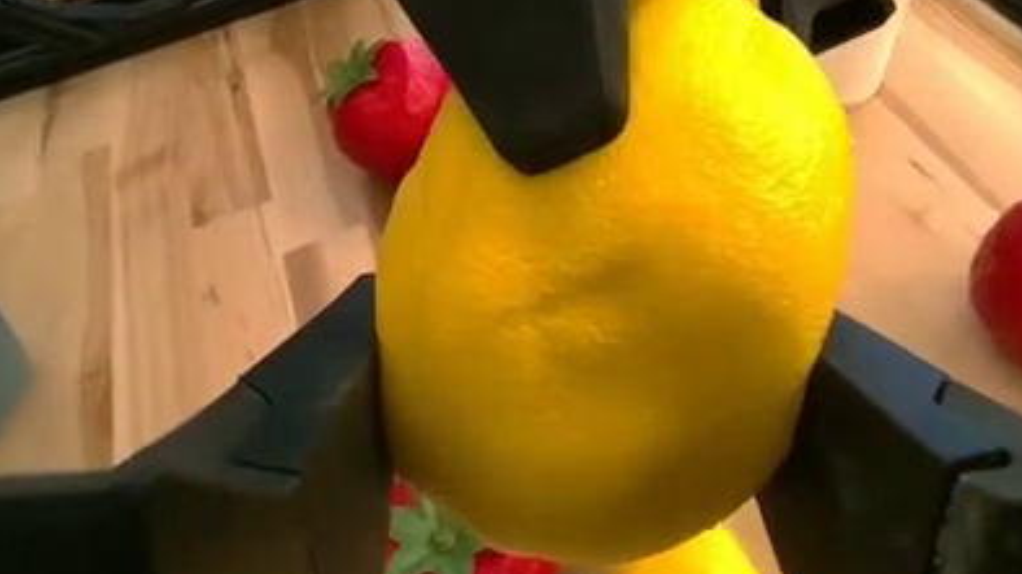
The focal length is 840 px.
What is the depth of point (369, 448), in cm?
7.7
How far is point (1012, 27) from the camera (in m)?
0.450
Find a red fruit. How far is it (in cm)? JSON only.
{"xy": [385, 79], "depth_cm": 40.8}
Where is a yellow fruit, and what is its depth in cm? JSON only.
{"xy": [610, 287], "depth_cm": 7.3}
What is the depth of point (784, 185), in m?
0.074
